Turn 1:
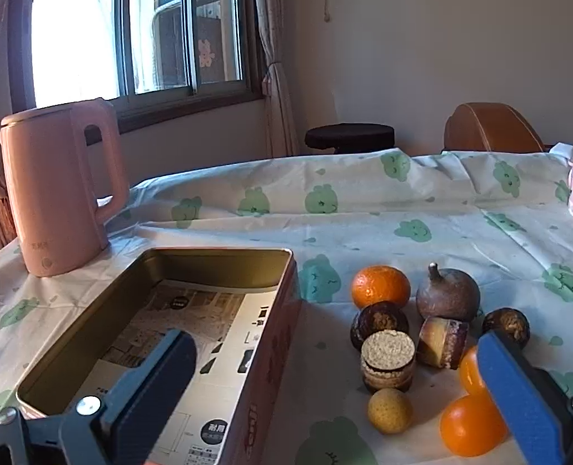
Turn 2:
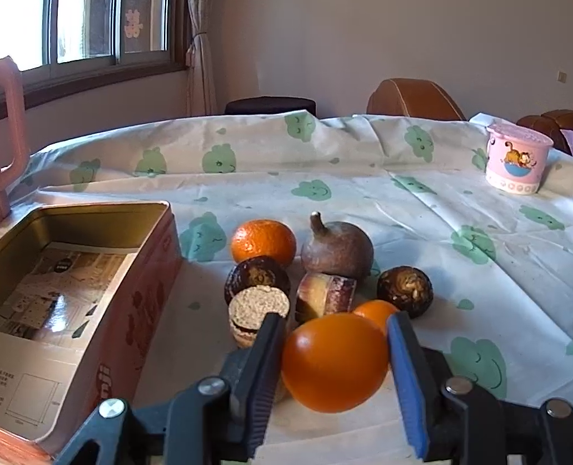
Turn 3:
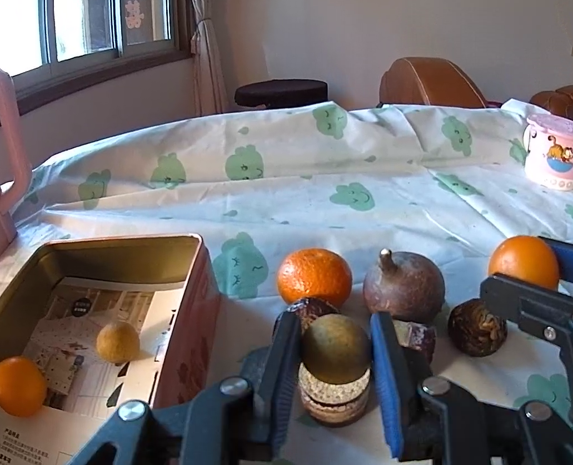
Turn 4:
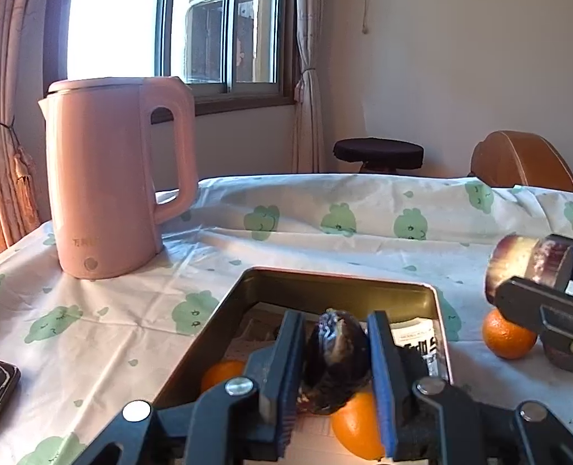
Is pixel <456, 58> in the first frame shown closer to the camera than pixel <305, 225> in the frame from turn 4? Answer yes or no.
No.
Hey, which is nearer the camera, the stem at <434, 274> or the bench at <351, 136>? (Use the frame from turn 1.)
The stem.
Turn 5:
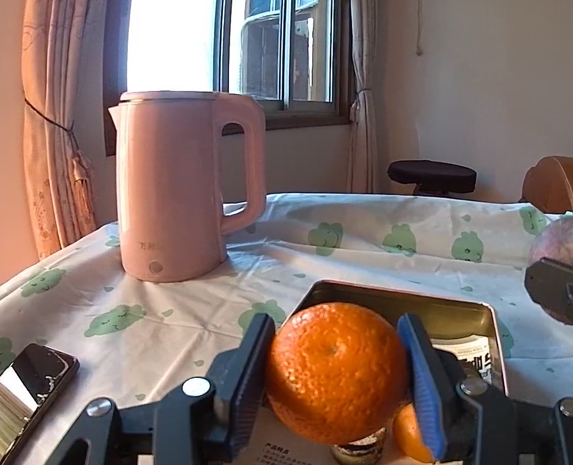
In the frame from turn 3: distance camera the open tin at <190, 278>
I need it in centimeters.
17.8 cm.
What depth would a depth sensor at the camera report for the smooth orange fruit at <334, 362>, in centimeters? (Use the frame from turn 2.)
9.8 cm.
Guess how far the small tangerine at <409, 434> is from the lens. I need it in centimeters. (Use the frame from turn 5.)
15.4 cm.
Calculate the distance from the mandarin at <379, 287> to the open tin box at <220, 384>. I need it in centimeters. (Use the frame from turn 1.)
13.4 cm.
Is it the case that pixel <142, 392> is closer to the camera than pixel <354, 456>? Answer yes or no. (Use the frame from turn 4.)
No.
